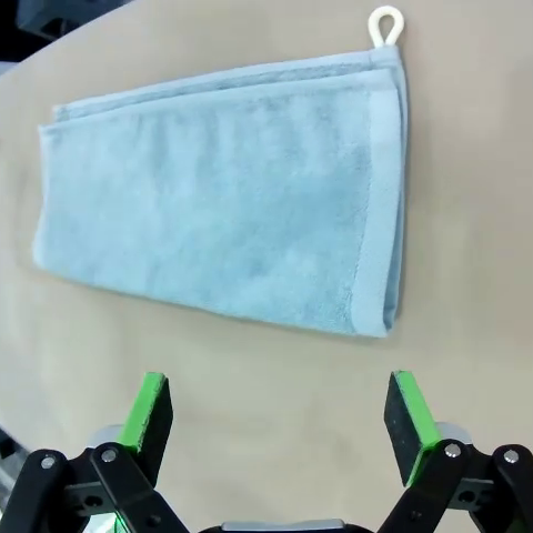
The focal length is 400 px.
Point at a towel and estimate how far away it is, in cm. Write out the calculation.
Position in the image: (231, 240)
Opposite edges: (214, 312), (228, 70)
Size in the image = sqrt((228 - 214)^2 + (312 - 70)^2) = 242 px
Physical size ≈ 17.9 cm
Distance from the camera = focal length * physical size / size in the image = 400 * 17.9 / 242 = 29.6 cm
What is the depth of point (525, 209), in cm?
19.1
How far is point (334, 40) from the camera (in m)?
0.223
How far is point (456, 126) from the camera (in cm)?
20.1
